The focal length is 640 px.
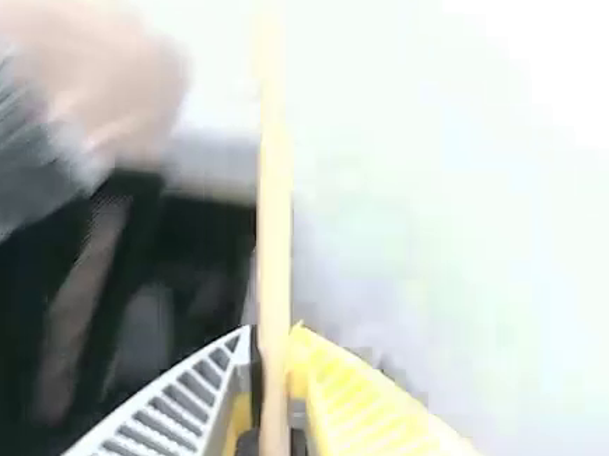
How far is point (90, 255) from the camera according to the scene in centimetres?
58.3

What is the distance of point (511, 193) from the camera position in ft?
2.978

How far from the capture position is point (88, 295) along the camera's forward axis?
23.72 inches

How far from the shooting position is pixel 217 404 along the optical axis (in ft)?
0.339

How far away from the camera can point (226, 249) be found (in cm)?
157.5

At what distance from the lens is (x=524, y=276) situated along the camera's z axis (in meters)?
0.900

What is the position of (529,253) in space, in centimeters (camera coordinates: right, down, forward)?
(31.6, 3.6, 89.6)

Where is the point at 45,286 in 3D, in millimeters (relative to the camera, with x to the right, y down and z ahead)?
(-228, 51, 560)

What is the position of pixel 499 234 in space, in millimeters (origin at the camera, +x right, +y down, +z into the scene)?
(281, 9, 920)

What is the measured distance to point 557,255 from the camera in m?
0.875

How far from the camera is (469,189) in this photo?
939 mm

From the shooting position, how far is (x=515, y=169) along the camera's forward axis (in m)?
0.904
